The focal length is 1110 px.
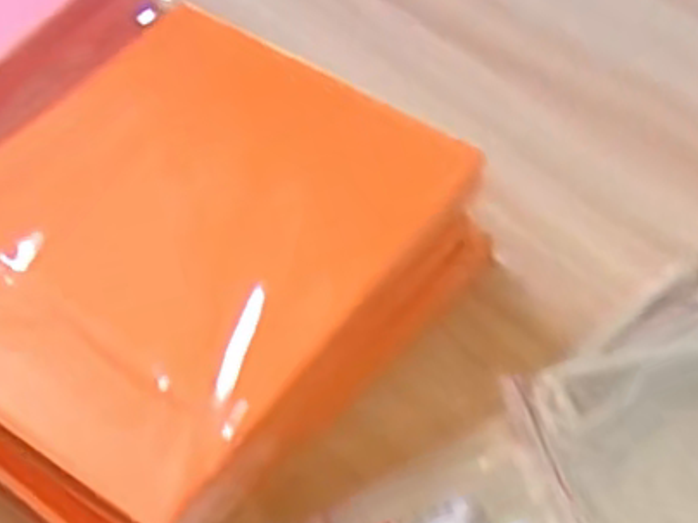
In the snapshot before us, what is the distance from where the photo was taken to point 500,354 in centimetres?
67.2

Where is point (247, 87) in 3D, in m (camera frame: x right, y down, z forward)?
(-0.059, -0.101, 0.640)

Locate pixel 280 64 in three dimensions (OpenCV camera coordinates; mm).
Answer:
(-40, -115, 647)

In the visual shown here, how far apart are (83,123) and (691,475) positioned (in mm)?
368

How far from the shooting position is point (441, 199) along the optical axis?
62.0cm

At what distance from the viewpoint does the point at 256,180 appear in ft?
2.081

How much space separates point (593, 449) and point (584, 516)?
0.041 metres

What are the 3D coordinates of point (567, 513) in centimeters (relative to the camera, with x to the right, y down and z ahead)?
(10.4, 12.3, 56.5)

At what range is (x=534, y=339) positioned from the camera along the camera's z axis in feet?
2.248

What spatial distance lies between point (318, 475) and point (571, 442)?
13.1 centimetres

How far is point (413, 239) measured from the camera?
616 millimetres

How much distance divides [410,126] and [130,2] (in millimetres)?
189

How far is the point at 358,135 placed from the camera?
63.5 cm

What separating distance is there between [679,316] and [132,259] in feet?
1.009

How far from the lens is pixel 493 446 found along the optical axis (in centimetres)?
58.6

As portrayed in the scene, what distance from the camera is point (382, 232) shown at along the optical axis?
62.2 cm

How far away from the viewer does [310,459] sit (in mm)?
582
